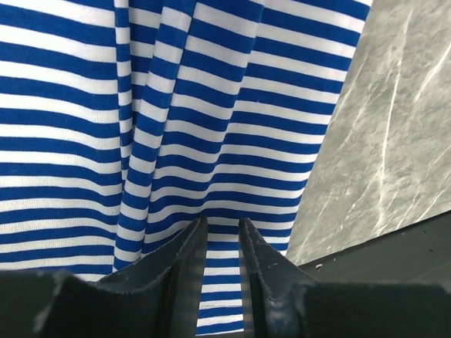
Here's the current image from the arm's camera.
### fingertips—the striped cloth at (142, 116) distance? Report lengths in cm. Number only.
6

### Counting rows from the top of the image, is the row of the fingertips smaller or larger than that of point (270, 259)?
smaller

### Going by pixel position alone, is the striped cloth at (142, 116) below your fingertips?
no

